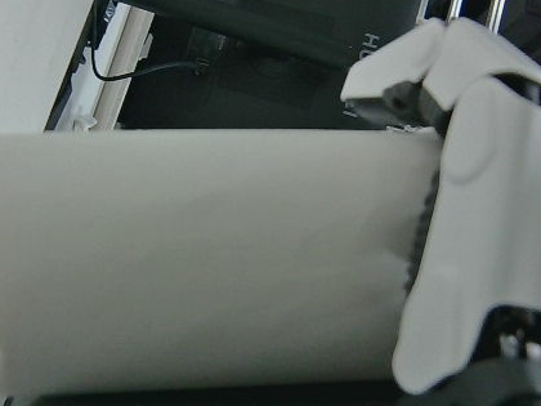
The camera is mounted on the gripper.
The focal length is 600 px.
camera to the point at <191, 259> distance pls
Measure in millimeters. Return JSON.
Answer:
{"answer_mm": 110}
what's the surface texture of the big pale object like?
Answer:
smooth and plain
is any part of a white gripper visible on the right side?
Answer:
yes, white gripper parts show on the right.
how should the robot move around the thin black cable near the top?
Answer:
carefully, without snagging it
